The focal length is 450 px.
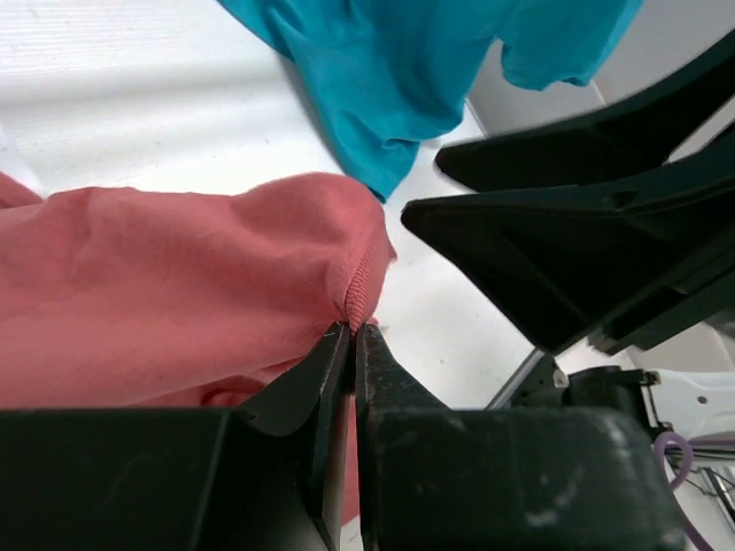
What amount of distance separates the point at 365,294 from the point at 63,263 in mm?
128

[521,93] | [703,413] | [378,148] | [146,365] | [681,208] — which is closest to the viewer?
[681,208]

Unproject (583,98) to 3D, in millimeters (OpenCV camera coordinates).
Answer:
(299, -258, 625)

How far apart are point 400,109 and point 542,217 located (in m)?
0.408

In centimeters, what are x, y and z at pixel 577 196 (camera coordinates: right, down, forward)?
(6.6, -2.7, 14.3)

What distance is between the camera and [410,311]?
47.0 centimetres

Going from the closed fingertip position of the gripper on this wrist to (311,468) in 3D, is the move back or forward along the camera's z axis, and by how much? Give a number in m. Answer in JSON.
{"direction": "back", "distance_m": 0.086}

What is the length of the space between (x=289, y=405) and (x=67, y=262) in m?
0.149

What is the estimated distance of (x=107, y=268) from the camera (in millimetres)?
176

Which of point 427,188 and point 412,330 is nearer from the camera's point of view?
point 412,330

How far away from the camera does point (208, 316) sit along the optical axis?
0.541ft

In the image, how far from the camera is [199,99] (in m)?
0.394

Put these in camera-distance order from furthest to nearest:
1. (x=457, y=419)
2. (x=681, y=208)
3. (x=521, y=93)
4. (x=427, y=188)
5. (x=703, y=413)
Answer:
(x=521, y=93) > (x=427, y=188) > (x=703, y=413) > (x=681, y=208) > (x=457, y=419)

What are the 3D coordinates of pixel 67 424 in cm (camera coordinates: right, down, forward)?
(-2.3, 1.1, 3.3)

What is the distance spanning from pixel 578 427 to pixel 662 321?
0.459 ft

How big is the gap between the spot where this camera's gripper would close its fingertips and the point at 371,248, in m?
0.031

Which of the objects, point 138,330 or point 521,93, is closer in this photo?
point 138,330

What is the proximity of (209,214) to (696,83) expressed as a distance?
173 millimetres

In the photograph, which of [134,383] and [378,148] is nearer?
[134,383]

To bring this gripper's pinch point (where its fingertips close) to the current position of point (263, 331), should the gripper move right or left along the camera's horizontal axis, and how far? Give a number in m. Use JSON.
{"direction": "left", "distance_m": 0.032}

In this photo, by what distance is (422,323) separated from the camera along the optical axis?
1.561ft

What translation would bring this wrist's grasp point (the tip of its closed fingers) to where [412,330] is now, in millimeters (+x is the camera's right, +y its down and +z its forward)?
(49, 33, 315)

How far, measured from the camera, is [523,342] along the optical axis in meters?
0.575

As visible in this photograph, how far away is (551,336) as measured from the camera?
172mm

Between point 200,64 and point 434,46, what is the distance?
0.830 feet

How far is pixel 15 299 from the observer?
17.9 cm

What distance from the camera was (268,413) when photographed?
76mm
